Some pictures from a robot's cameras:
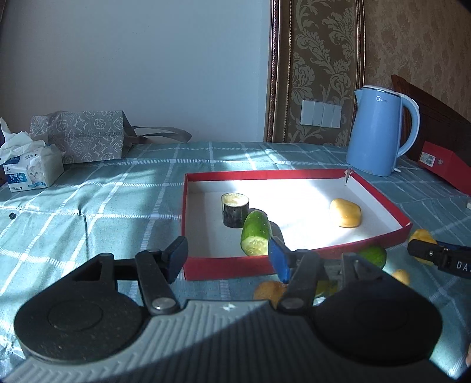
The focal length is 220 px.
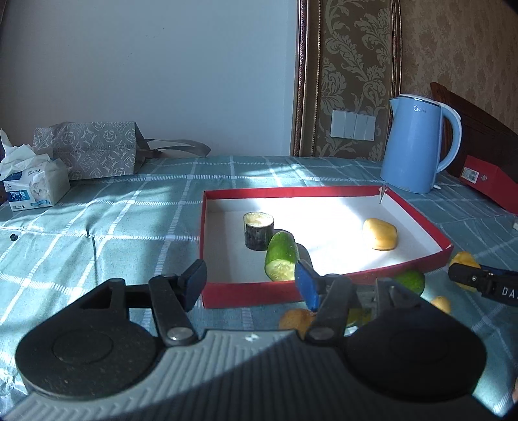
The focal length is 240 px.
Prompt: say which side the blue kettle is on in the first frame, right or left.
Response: right

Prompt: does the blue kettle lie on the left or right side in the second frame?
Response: right

